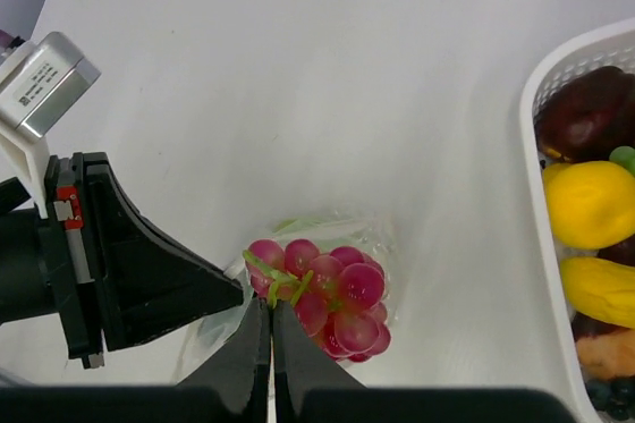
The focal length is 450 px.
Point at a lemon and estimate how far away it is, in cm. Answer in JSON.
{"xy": [591, 195], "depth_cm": 34.5}
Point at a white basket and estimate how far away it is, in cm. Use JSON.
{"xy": [608, 45], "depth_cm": 36.9}
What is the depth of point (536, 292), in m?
0.421
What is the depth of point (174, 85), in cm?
59.7
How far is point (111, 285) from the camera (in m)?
0.232
